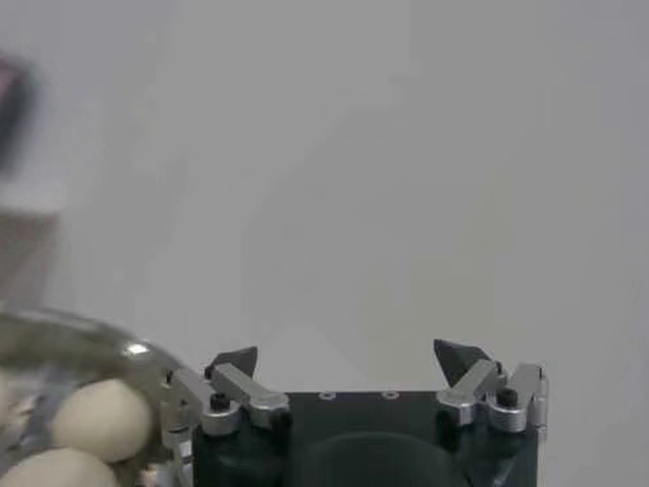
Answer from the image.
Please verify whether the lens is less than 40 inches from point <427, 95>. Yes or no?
yes
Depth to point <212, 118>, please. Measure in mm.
~742 millimetres
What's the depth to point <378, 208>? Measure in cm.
~57.7 centimetres
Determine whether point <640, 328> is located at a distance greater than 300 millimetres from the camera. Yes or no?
yes
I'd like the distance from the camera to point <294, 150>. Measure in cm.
~65.8 centimetres
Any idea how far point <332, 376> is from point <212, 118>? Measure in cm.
~46.9 centimetres
